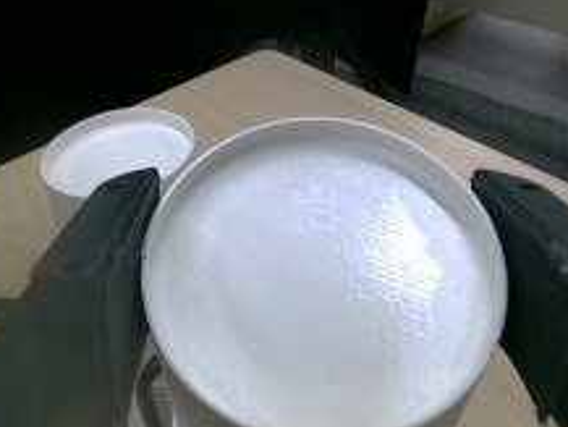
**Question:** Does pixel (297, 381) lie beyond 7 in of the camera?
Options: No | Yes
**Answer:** No

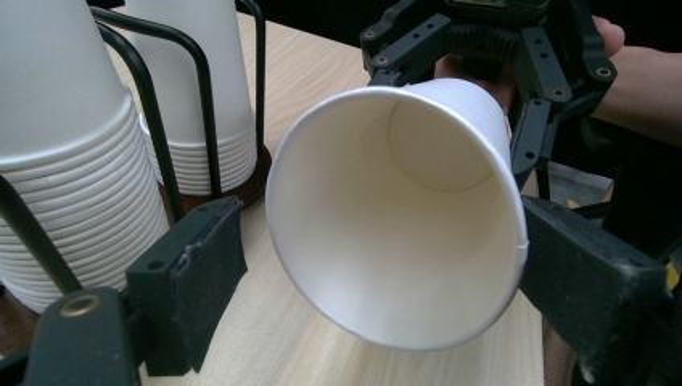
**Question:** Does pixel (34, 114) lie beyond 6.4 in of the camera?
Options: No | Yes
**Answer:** No

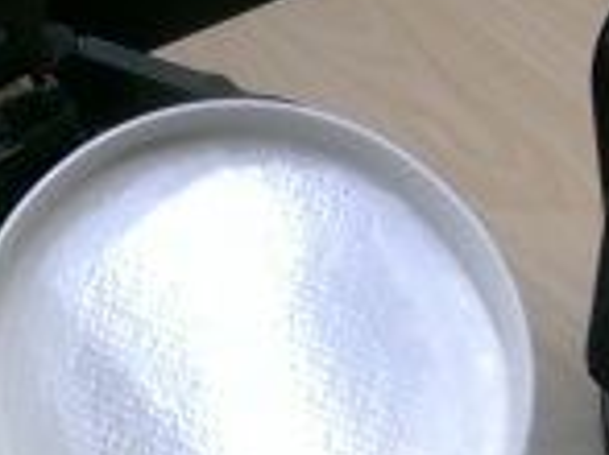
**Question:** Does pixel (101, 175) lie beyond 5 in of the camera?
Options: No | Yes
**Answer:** No

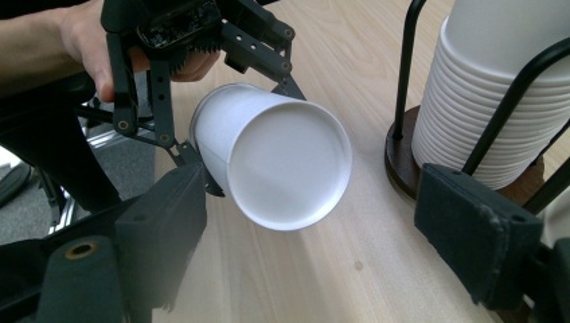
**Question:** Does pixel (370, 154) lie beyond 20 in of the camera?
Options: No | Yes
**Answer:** No

